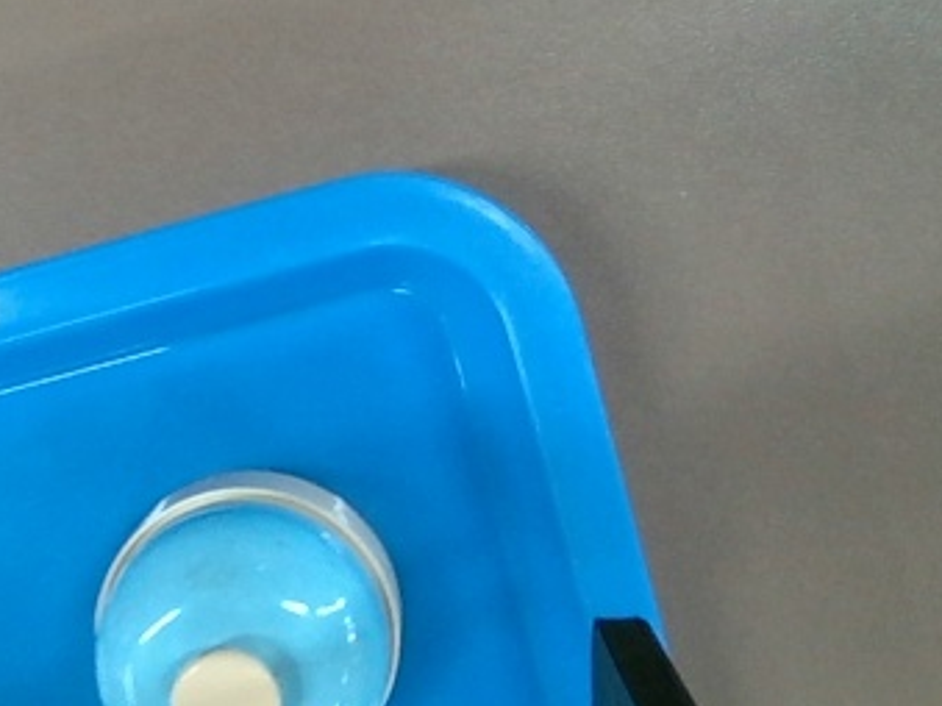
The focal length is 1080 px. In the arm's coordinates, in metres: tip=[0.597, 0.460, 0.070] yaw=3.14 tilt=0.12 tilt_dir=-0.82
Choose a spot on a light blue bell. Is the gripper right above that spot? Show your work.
Light blue bell: at (245, 632)
Going straight down, the gripper lands at: (306, 553)
Error right in the image ≈ -0.010 m
Error up in the image ≈ -0.012 m
Image right, in the arm's axes = (cos(yaw), sin(yaw)) = (cos(3.14), sin(3.14)) = (-1.000, 0.002)
Image up, in the arm's axes = (-sin(yaw), cos(yaw)) = (-0.002, -1.000)
Move = error right · image right + error up · image up = -0.010 · (-1.000, 0.002) + (-0.012) · (-0.002, -1.000) = (0.010, 0.012) m
New position = tip + move = (0.597, 0.460) + (0.010, 0.012) = (0.607, 0.472) m
Length of the move = √(0.010² + 0.012²) = 0.016 m
Lined up (within 0.02 m)? 0.016 < 0.02, so yes
